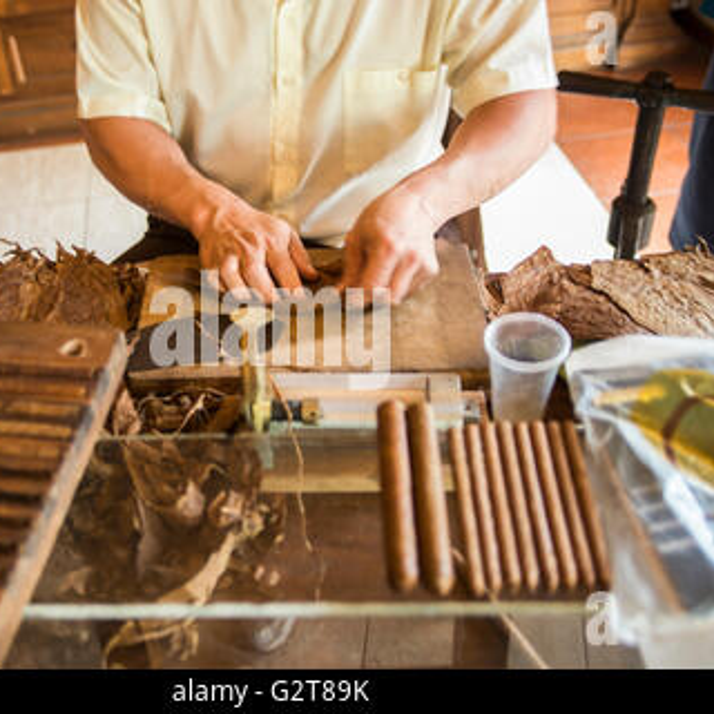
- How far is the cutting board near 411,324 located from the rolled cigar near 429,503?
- 12.5 inches
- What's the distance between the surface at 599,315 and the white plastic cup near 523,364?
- 8.0 inches
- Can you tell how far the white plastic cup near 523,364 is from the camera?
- 35.9 inches
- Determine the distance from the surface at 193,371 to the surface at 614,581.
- 17.3 inches
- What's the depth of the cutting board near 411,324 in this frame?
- 41.3 inches
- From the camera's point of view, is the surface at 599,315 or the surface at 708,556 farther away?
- the surface at 599,315
